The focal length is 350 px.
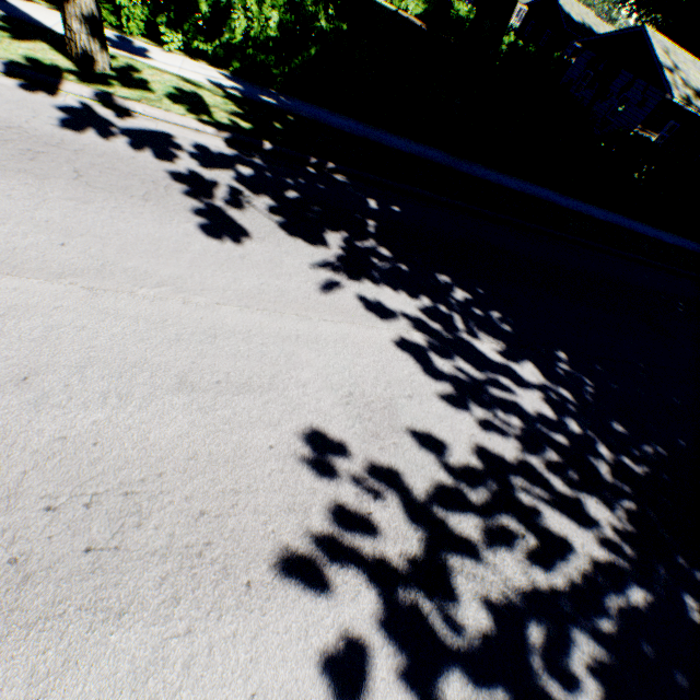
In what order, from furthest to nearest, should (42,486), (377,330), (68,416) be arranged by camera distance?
(377,330) > (68,416) > (42,486)

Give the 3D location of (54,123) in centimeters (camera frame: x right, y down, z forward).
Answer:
(-446, -342, 527)

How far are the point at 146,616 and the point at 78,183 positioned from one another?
5.16m

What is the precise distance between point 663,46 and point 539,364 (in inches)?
1303

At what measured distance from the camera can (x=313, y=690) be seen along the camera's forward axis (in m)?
2.49

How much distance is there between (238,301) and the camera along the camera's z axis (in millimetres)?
4402

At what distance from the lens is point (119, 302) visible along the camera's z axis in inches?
150

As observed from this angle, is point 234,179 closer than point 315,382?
No

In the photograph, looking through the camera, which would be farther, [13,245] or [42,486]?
[13,245]

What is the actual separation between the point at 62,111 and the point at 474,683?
8936 mm

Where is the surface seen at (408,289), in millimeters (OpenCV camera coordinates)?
(976, -1012, 5836)

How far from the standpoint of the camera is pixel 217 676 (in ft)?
7.77

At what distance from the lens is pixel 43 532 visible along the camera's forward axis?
250 cm

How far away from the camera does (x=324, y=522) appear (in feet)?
10.5

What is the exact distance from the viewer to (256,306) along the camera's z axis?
4.45 metres

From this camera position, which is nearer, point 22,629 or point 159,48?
point 22,629

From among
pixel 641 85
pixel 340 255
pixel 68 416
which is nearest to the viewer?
pixel 68 416

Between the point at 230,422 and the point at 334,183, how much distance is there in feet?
18.7

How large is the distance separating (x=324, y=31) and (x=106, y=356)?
9013 mm

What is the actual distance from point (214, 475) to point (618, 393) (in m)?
6.63

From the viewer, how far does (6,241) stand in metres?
3.78

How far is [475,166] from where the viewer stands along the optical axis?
10867mm

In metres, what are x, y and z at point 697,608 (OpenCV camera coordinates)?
(3.96, 2.95, 3.99)
